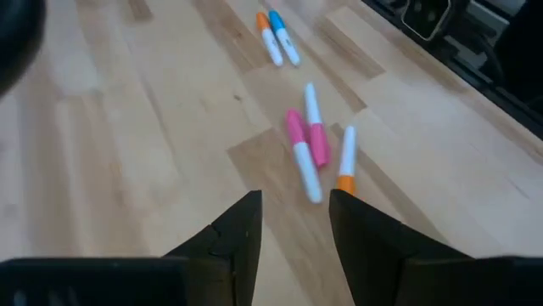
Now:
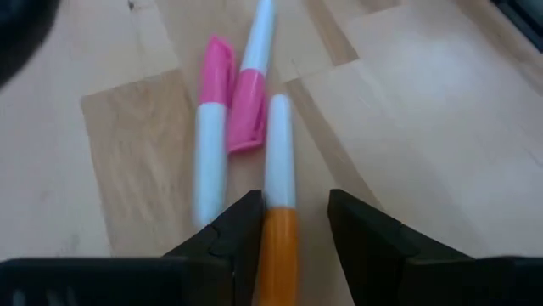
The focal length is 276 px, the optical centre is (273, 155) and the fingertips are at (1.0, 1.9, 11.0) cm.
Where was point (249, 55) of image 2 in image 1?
[311, 116]
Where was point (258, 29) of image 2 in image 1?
[311, 101]
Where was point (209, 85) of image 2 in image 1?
[295, 134]
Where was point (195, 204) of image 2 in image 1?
[307, 192]
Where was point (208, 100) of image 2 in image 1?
[298, 142]
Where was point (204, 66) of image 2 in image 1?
[289, 125]
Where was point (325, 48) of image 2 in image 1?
[347, 104]
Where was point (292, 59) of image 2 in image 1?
[330, 113]
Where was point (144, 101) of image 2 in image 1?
[259, 147]
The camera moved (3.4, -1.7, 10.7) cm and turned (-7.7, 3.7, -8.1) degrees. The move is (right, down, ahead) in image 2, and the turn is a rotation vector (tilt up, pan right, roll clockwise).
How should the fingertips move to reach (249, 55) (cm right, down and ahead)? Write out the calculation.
In image 1: (311, 116)
Lens distortion: small
Without the rotation = (311, 116) rotated by (7.7, -3.7, 8.1) degrees = (302, 82)
Parallax in x = 302 - 249 = 53 px
Pixels from centre = 302 - 273 = 29 px
Depth = (focal length × move right - pixels from centre × move ahead) / parallax = (276 × 3.4 - 29 × 10.7) / 53 = (938.4 - 310.3) / 53 = 628.1 / 53 = 11.9 cm
Right of the camera = (x - centre x) × depth / focal length = (249 - 273) × 11.9 / 276 = -1.0 cm
Down from the camera = (y - centre y) × depth / focal length = (55 - 155) × 11.9 / 276 = -4.3 cm
Offset = (right, down, depth) - fingertips = (-1.0, -4.3, 11.9) - (1.0, 1.9, 11.0) = (-2.0, -6.2, 0.9) cm
Between the fingers? no
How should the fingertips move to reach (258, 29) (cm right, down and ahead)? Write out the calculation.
In image 1: (311, 101)
Lens distortion: small
Without the rotation = (311, 101) rotated by (7.7, -3.7, 8.1) degrees = (304, 67)
Parallax in x = 304 - 258 = 46 px
Pixels from centre = 304 - 273 = 31 px
Depth = (focal length × move right - pixels from centre × move ahead) / parallax = (276 × 3.4 - 31 × 10.7) / 46 = (938.4 - 331.7) / 46 = 606.7 / 46 = 13.2 cm
Right of the camera = (x - centre x) × depth / focal length = (258 - 273) × 13.2 / 276 = -0.7 cm
Down from the camera = (y - centre y) × depth / focal length = (29 - 155) × 13.2 / 276 = -6.0 cm
Offset = (right, down, depth) - fingertips = (-0.7, -6.0, 13.2) - (1.0, 1.9, 11.0) = (-1.7, -7.9, 2.2) cm
Between the fingers? no
